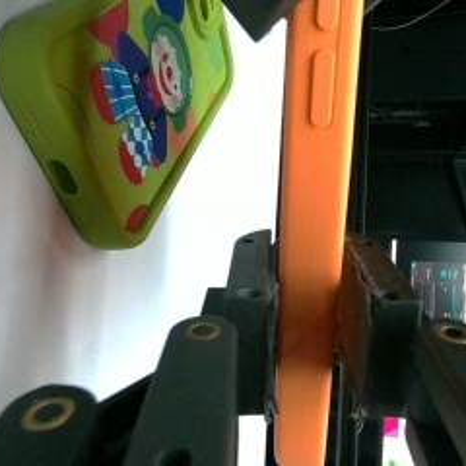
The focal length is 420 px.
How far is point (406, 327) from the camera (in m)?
0.071
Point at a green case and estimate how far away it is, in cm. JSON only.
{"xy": [115, 66], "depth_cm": 13.3}
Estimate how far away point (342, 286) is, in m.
0.086
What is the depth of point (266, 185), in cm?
39.0
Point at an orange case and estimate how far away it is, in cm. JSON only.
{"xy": [327, 20], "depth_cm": 7.2}
